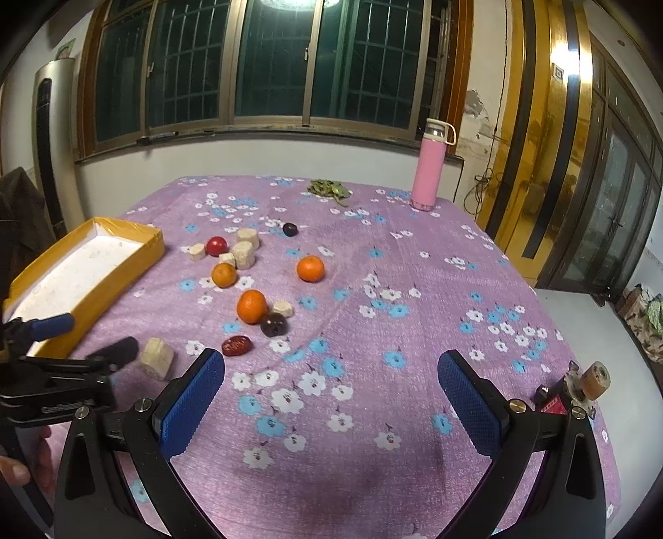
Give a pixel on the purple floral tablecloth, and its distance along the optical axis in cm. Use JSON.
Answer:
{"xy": [414, 290], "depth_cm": 33.3}

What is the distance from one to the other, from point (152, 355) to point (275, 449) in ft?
0.437

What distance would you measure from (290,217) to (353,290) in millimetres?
239

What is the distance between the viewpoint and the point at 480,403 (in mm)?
67

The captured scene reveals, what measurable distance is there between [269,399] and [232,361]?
54 millimetres

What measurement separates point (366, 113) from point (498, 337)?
1435mm

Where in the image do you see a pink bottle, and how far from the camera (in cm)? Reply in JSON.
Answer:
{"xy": [429, 170], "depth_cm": 55.5}

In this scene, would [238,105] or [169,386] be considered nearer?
[169,386]

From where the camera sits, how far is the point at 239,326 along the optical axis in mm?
254

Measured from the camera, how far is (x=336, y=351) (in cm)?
24.3

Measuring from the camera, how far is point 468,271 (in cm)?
39.0

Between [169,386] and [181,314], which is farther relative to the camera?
[181,314]

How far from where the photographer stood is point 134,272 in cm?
28.0

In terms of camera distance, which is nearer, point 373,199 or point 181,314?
point 181,314

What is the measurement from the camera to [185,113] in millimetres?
1234

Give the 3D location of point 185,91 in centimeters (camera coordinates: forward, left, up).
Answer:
(114.3, 94.8, 122.4)

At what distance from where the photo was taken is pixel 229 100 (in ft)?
3.745

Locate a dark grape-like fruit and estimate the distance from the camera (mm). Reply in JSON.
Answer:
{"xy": [290, 229], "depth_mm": 416}

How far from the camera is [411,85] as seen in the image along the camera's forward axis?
1123 mm

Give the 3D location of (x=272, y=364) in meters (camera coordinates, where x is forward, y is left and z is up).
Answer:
(0.223, 0.053, -0.081)
